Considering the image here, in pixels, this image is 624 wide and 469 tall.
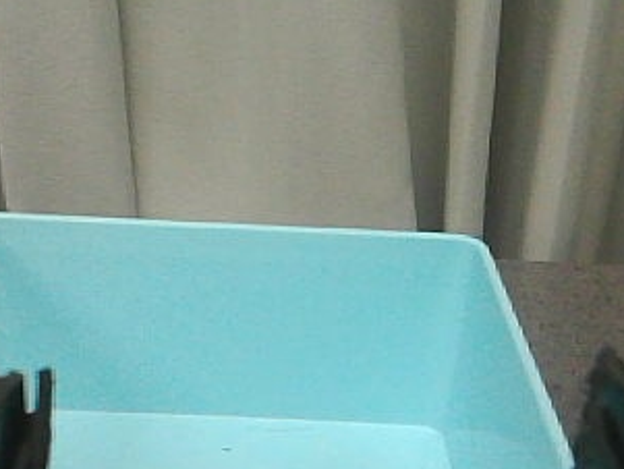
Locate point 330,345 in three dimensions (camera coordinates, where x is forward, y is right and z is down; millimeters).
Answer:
(488, 9, 53)

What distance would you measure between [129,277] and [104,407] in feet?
0.237

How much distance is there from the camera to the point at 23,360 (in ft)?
1.608

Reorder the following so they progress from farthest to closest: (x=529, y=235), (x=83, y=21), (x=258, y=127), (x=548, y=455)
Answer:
(x=529, y=235), (x=258, y=127), (x=83, y=21), (x=548, y=455)

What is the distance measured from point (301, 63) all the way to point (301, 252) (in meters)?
0.205

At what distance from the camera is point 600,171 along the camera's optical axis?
2.361 feet

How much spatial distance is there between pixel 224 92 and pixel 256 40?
0.042m

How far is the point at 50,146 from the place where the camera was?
25.56 inches

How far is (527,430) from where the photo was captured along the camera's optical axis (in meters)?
0.354

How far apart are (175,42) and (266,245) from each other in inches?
9.14

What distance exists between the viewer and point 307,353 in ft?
1.606

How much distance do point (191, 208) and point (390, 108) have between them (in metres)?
0.152

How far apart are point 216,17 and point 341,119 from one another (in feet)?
0.337

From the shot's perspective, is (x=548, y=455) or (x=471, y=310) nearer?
(x=548, y=455)

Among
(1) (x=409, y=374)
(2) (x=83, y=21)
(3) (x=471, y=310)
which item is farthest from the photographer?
(2) (x=83, y=21)

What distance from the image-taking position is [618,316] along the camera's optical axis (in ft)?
2.082

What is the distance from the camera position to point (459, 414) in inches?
18.32

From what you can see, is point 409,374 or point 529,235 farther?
point 529,235

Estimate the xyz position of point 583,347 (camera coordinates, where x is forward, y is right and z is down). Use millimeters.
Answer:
(598, 158, 66)

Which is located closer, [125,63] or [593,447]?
[593,447]

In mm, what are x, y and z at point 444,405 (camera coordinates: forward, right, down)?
(492, 64, 82)

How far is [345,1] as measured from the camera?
62.2 centimetres

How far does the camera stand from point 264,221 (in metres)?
0.690
